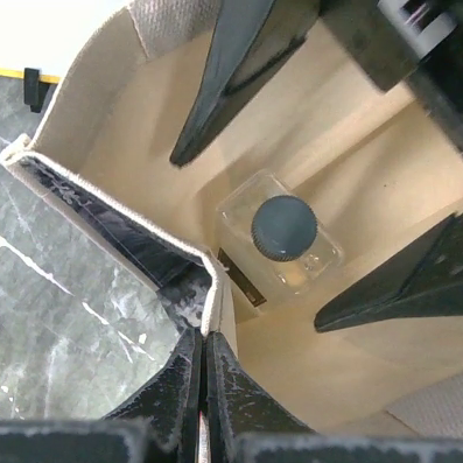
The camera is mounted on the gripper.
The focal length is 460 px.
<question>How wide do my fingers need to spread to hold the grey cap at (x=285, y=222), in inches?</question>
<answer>1.4 inches</answer>
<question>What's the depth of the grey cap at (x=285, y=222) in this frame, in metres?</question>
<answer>0.247 metres</answer>
